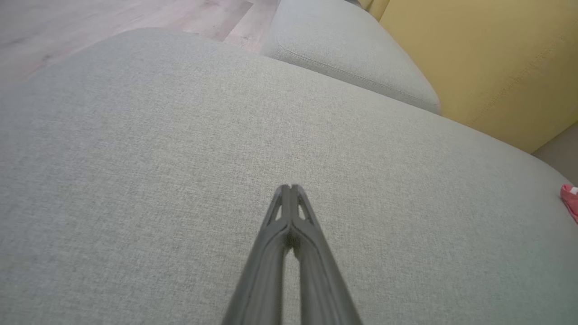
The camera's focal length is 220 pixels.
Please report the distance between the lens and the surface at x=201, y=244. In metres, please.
~0.159 m.
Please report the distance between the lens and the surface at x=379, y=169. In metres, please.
~0.259 m.
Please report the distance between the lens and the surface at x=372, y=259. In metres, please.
~0.189 m.
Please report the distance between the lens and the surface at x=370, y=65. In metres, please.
~0.610 m.
